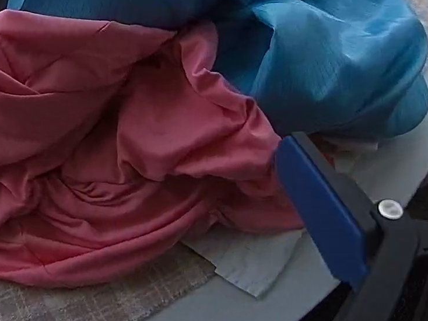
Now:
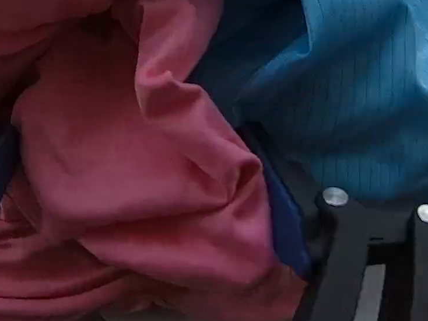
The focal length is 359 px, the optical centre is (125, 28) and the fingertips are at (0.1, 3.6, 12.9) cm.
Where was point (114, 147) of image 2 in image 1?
[183, 114]
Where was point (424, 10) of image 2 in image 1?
[356, 5]
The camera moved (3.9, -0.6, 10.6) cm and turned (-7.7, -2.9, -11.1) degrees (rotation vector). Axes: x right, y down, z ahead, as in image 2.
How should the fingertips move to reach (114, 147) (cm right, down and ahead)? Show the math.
In image 1: (183, 114)
Lens distortion: small
With the camera's turn undone = (183, 114) rotated by (7.7, 2.9, 11.1) degrees = (187, 76)
Shift in x = 187 − 114 = 73 px
Pixels from centre = 187 − 125 = 62 px
Depth = (focal length × move right − pixels from centre × move ahead) / shift = (359 × 3.9 − 62 × 10.6) / 73 = (1400.1 − 657.2) / 73 = 742.9 / 73 = 10.2 cm
Right of the camera = (x − centre x) × depth / focal length = (114 − 125) × 10.2 / 359 = -0.3 cm
Down from the camera = (y − centre y) × depth / focal length = (147 − 28) × 10.2 / 359 = 3.4 cm
Offset = (right, down, depth) − fingertips = (-0.3, 3.4, 10.2) − (0.1, 3.6, 12.9) = (-0.4, -0.2, -2.7) cm
Between the fingers? maybe
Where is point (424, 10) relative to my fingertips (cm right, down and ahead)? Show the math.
In image 1: (356, 5)
Lens distortion: too large to triangulate
Depth ≈ 19.0 cm
Right of the camera ≈ 21.4 cm
Down from the camera ≈ -1.3 cm
Offset = (right, down, depth) − fingertips = (21.4, -1.3, 19.0) − (0.1, 3.6, 12.9) = (21.3, -4.9, 6.1) cm
Between the fingers? no
